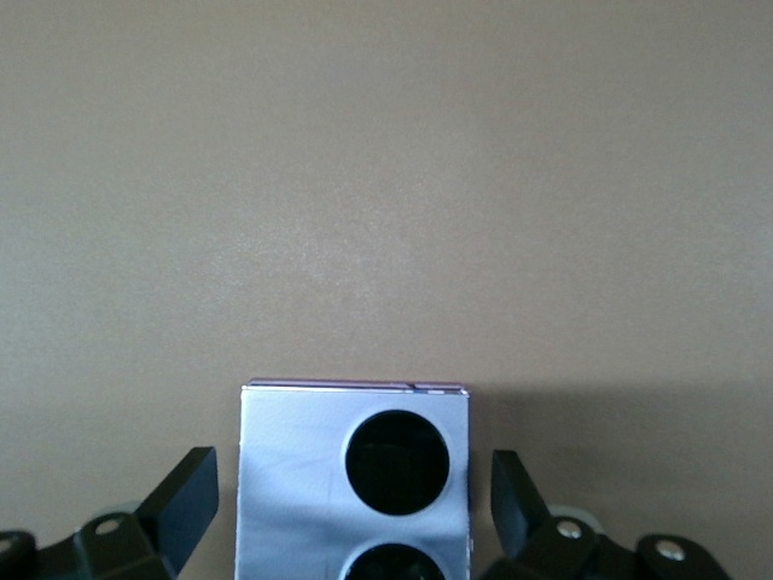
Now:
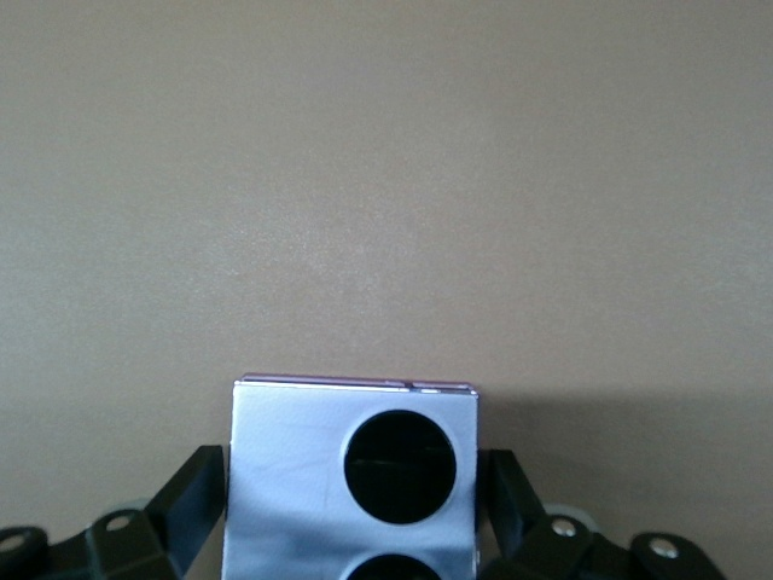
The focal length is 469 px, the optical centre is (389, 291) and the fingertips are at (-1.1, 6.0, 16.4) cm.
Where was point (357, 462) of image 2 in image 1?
[357, 458]
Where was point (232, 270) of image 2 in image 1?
[237, 280]
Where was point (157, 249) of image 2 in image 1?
[166, 262]
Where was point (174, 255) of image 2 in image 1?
[182, 268]
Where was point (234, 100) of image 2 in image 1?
[234, 119]
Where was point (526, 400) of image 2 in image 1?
[515, 397]
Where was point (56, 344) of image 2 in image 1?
[74, 354]
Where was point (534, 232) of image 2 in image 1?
[520, 239]
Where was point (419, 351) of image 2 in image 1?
[414, 353]
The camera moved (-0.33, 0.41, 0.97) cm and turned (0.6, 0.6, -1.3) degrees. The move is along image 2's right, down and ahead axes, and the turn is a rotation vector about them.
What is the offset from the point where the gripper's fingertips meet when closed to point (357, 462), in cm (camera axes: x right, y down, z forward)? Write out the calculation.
Same point in image 1: (357, 458)
Lens distortion: small
Corrected for the turn = (357, 458) rotated by (-0.6, -0.6, 1.3) degrees = (348, 463)
Parallax in x = 348 - 357 = -9 px, too small to triangulate
Estimated depth ≈ 13.1 cm
Right of the camera = (x - centre x) * depth / focal length = (357 - 389) * 13.1 / 469 = -0.9 cm
Down from the camera = (y - centre y) * depth / focal length = (462 - 291) * 13.1 / 469 = 4.8 cm
From the fingertips = (right, down, depth) - fingertips = (-0.9, 4.8, 13.1) - (-1.1, 6.0, 16.4) = (0.2, -1.2, -3.3) cm
Would the fingertips close on that exact spot? maybe
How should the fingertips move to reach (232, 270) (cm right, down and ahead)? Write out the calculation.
Same point in image 1: (237, 280)
Lens distortion: small, but the point shifts too little to triangulate reliably
Estimated depth ≈ 16.4 cm
Right of the camera = (x - centre x) * depth / focal length = (232 - 389) * 16.4 / 469 = -5.5 cm
Down from the camera = (y - centre y) * depth / focal length = (270 - 291) * 16.4 / 469 = -0.7 cm
From the fingertips = (right, down, depth) - fingertips = (-5.5, -0.7, 16.4) - (-1.1, 6.0, 16.4) = (-4.4, -6.7, 0.0) cm
Would the fingertips close on that exact spot? no
